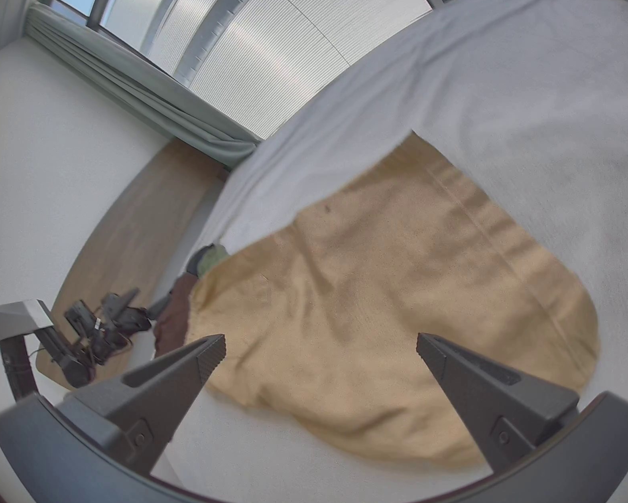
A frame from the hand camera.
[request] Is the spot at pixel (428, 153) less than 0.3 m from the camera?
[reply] yes
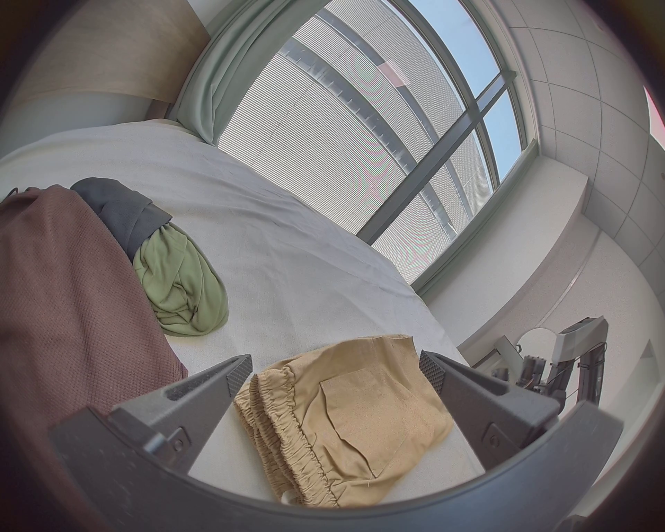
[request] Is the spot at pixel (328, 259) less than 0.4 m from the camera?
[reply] no
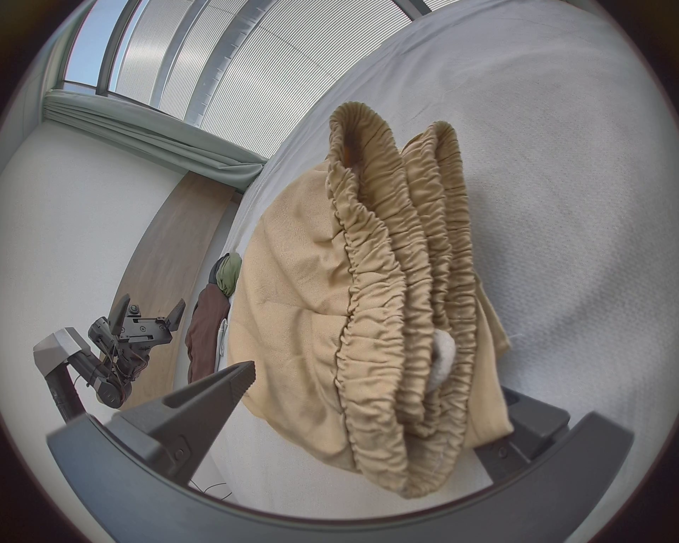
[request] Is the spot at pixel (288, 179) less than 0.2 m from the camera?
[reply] no
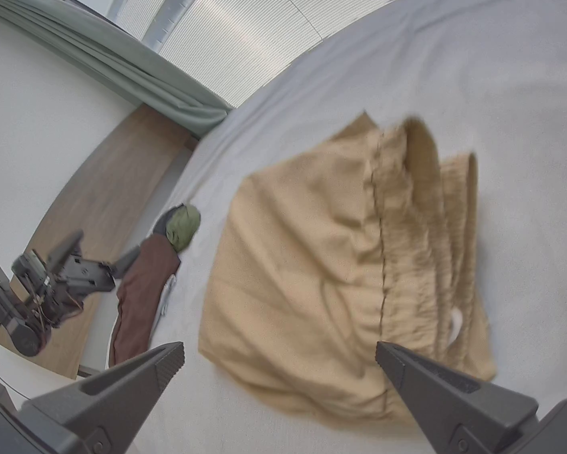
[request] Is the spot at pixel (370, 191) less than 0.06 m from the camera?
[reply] no
